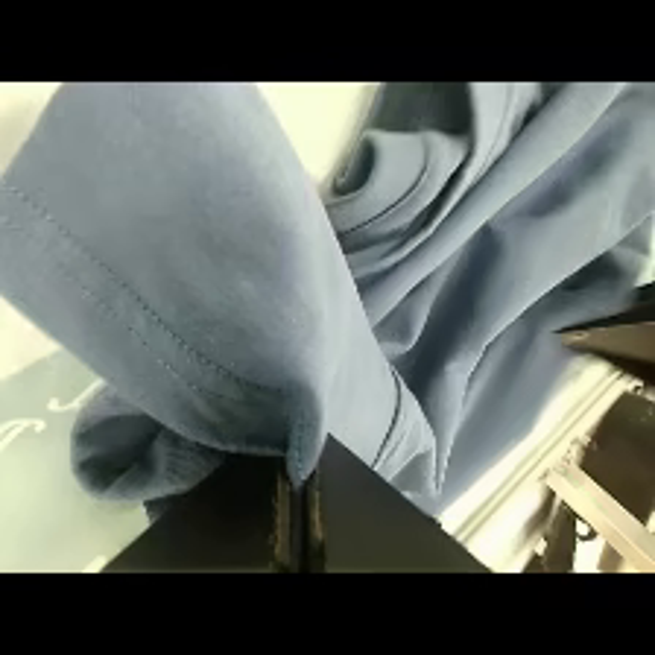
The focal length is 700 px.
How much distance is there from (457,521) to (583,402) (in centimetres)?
18.8

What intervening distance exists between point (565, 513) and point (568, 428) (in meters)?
0.095

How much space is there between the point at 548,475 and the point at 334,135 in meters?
0.474

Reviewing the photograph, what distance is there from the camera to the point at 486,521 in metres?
0.550

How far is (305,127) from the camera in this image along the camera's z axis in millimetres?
229

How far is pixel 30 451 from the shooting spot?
207 mm

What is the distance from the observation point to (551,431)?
22.79 inches

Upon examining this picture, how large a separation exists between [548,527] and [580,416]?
118mm

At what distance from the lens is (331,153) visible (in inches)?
9.60

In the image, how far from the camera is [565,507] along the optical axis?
0.653 meters

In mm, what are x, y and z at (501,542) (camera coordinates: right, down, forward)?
(169, 175, 604)

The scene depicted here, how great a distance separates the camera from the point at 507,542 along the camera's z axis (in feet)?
2.030

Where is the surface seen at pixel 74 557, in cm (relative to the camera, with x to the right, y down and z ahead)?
(-7.8, 7.4, 23.8)

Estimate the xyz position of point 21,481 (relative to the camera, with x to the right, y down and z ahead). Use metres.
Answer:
(-0.084, 0.042, 0.209)

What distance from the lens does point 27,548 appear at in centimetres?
22.1

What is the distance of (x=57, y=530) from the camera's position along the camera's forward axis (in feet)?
0.747
